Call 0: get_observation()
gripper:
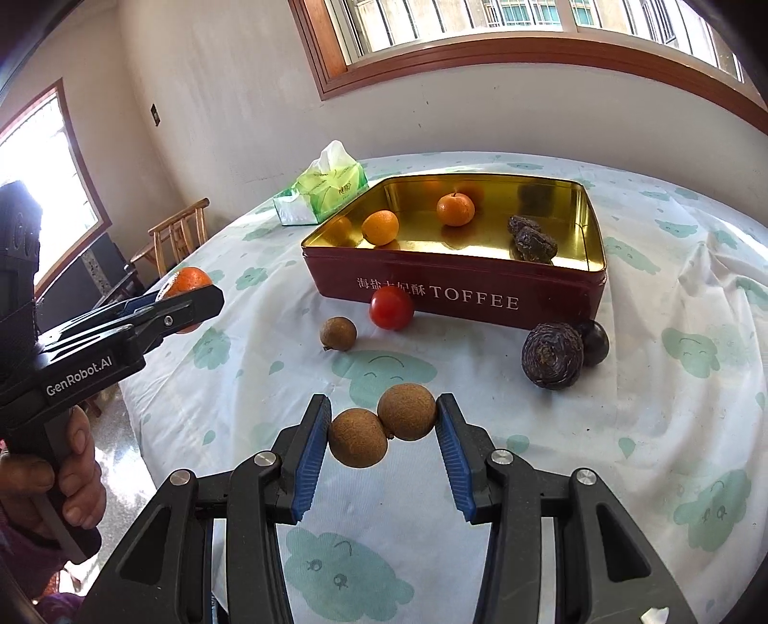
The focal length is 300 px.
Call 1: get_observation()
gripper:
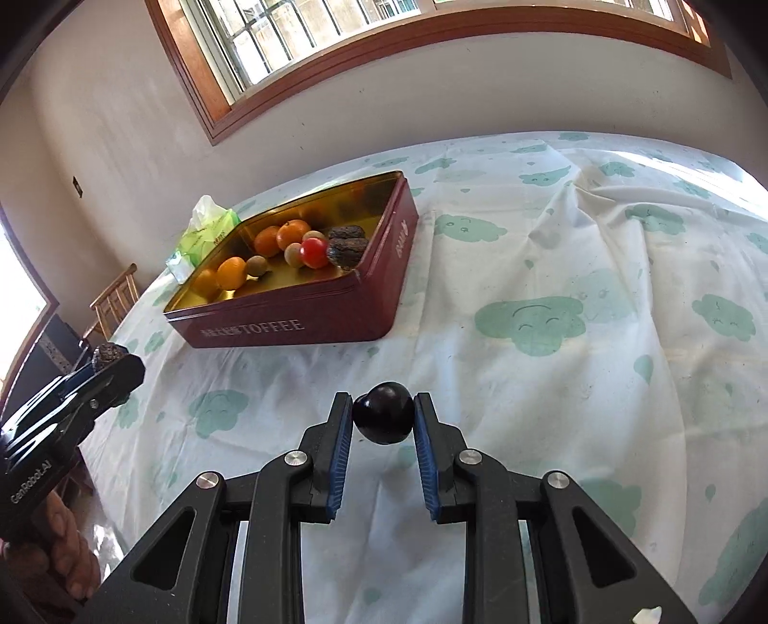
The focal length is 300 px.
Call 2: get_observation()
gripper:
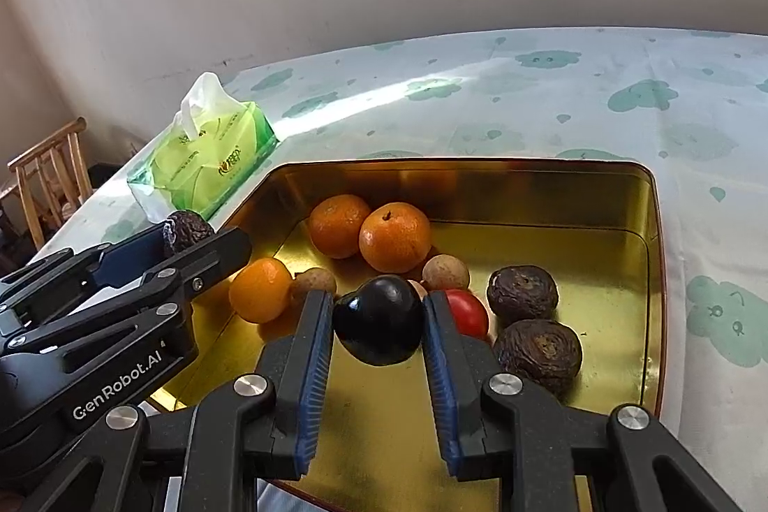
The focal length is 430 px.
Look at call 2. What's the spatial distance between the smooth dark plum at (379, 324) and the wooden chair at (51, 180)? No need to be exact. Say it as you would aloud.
one hundred forty-one centimetres

